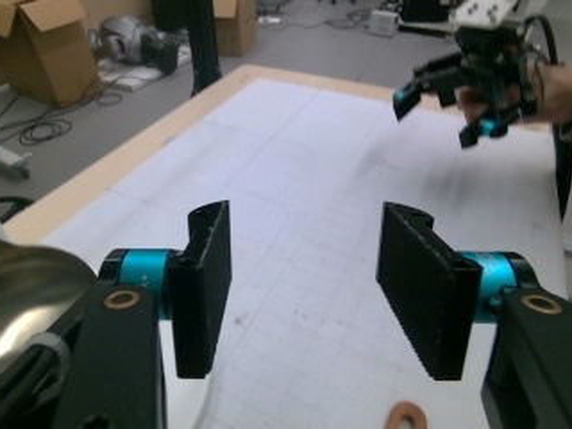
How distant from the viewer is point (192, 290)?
0.240 feet

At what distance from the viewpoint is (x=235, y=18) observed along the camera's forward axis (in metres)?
2.495

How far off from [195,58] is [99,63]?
4.168ft

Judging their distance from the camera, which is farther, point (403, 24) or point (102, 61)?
point (403, 24)

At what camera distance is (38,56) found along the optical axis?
1.856m

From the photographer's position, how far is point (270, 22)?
3259 millimetres

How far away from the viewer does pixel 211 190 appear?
0.480 m

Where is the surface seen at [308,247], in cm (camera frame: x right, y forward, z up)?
(2.3, 40.9, -3.5)

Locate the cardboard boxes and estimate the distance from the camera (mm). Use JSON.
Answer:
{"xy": [45, 45], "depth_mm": 1861}

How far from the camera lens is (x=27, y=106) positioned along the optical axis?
2.075 metres

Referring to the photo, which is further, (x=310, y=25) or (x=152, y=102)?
(x=310, y=25)

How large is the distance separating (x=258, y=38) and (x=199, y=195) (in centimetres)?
283.2

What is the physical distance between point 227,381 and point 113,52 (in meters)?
2.544

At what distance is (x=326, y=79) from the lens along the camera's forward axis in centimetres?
78.6

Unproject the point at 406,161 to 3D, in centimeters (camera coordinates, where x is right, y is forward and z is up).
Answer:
(16.4, 53.6, 7.2)

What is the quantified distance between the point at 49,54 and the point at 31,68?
0.171 m

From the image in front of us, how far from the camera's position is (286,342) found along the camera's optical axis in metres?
0.325

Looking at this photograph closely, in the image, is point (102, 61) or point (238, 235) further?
point (102, 61)
